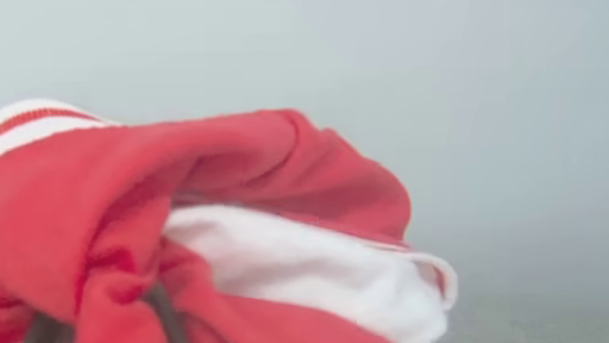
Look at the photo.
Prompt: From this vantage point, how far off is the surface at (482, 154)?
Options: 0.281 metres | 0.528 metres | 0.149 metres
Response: 0.528 metres

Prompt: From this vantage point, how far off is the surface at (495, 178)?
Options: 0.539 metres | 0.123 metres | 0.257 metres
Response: 0.539 metres

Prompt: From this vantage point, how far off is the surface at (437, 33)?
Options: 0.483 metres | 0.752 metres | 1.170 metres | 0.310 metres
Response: 0.483 metres

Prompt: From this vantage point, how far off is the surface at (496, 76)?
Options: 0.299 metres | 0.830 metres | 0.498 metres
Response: 0.498 metres

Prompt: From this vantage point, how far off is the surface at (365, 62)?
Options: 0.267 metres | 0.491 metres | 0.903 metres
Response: 0.491 metres

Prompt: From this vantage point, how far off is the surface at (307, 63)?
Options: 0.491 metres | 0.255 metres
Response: 0.491 metres

